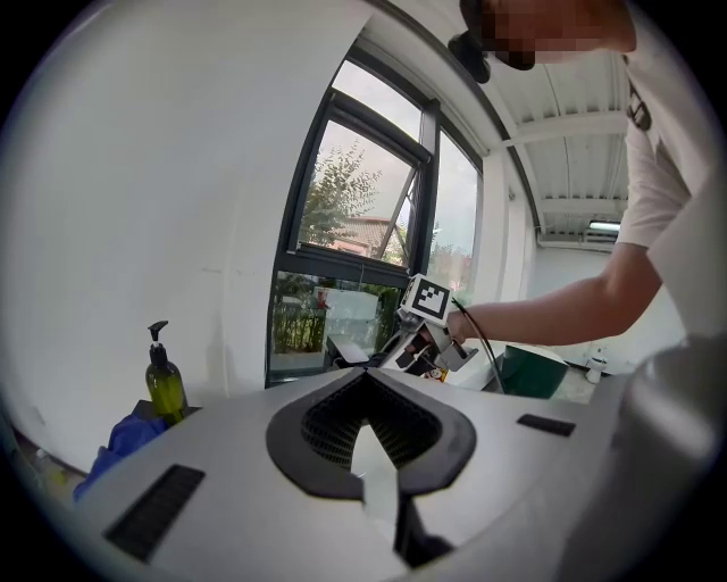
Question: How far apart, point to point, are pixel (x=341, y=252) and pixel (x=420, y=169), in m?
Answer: Straight line: 0.786 m.

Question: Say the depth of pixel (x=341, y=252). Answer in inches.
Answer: Maybe 28.9 in.

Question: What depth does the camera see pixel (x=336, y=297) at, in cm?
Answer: Close to 87.5 cm.

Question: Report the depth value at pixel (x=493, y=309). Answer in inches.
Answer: About 9.9 in.

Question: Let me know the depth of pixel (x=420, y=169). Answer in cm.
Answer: I'd say 94.2 cm.

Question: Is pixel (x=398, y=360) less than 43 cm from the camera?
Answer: yes

